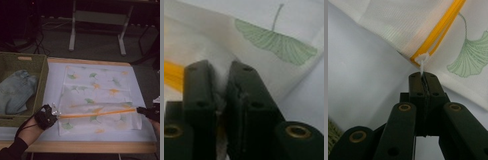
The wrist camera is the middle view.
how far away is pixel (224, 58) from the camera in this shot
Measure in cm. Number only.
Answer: 12.1
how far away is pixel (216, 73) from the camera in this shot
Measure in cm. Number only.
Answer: 11.2
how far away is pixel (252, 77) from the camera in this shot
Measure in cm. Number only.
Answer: 9.8
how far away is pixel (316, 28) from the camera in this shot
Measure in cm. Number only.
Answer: 21.6
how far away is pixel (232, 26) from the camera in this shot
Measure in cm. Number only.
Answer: 21.7
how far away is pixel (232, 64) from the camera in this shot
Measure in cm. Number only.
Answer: 11.5
